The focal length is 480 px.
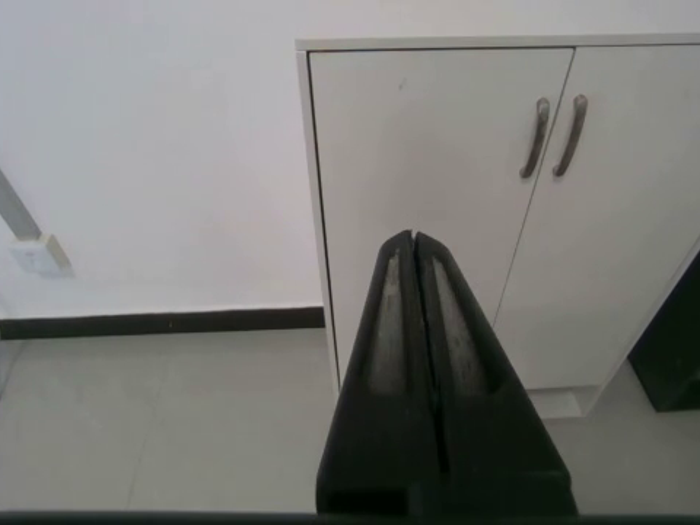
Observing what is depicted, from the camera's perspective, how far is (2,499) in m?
0.849

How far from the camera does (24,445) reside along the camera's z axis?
3.022 ft

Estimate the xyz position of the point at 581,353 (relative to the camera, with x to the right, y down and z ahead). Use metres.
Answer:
(0.373, 0.147, 0.752)

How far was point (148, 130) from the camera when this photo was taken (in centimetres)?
73.8

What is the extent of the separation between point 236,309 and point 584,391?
2.344ft

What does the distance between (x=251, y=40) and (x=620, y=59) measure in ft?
1.492

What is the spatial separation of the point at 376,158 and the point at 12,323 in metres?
0.965

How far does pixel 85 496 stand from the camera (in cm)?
85.2

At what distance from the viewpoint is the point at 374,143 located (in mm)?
452

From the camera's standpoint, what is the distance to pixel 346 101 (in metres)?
0.419

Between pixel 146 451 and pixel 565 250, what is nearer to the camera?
pixel 565 250

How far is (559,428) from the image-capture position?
905mm

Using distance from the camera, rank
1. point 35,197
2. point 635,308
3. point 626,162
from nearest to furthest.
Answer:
point 626,162
point 635,308
point 35,197

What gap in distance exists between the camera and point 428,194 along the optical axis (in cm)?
50.4

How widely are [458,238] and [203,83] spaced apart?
42.4 centimetres

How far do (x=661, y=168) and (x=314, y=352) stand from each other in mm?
737

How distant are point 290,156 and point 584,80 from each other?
464mm

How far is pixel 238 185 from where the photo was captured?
0.811 metres

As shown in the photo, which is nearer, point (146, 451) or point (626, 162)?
point (626, 162)

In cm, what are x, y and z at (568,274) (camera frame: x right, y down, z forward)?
(28.5, 1.6, 61.3)

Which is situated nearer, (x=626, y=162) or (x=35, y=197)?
(x=626, y=162)

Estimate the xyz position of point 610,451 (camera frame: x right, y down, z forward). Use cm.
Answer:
(49.4, 35.9, 87.6)

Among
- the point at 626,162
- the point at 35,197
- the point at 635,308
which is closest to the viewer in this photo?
the point at 626,162
